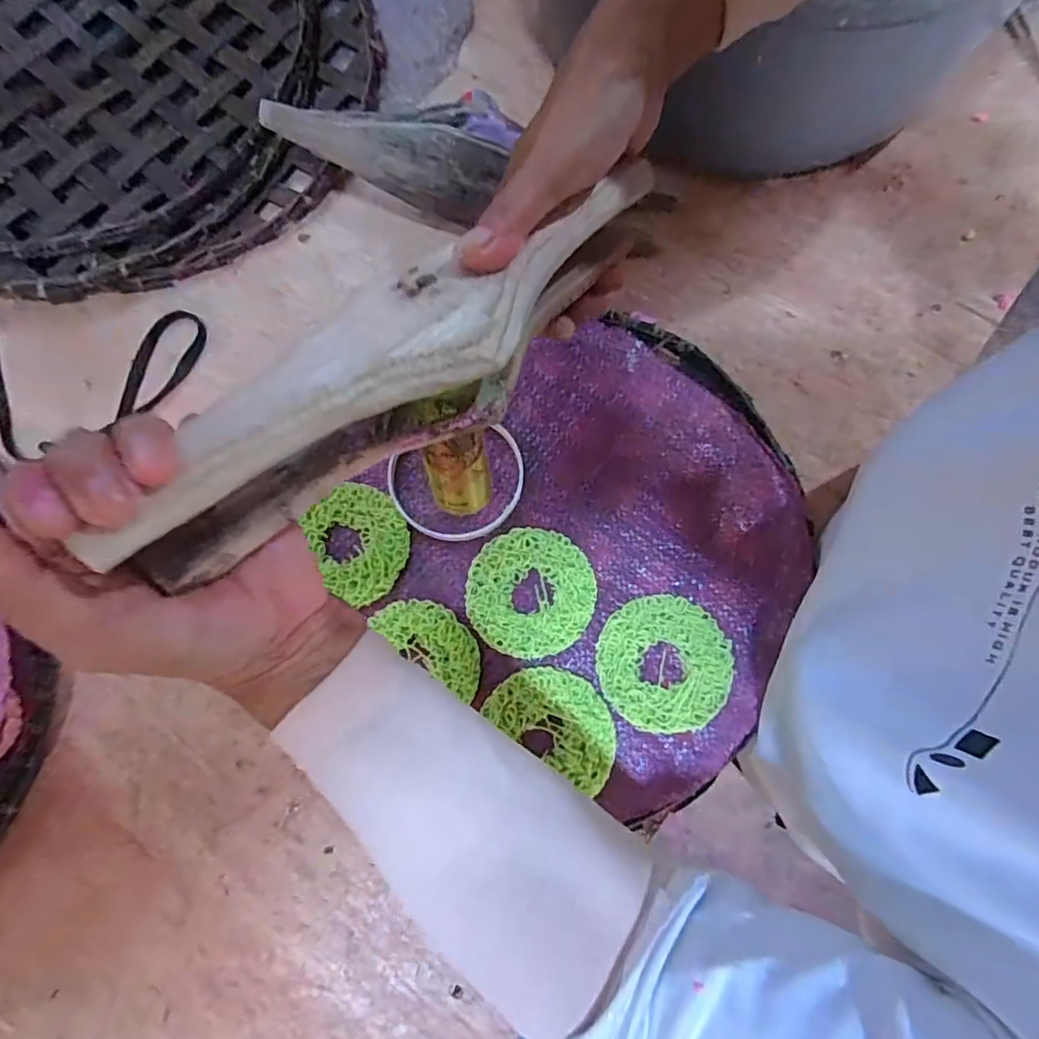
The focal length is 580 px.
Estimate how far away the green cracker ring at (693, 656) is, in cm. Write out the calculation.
Edges: (664, 594), (664, 735)
Physical size ≈ 8.6 cm
Apparent size = 735 - 594 = 141 px
Depth = focal length * physical size / apparent size = 580 * 8.6 / 141 = 35.4 cm
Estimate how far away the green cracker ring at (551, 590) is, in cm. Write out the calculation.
Edges: (465, 594), (598, 594)
Physical size ≈ 8.4 cm
Apparent size = 598 - 465 = 133 px
Depth = focal length * physical size / apparent size = 580 * 8.4 / 133 = 36.6 cm
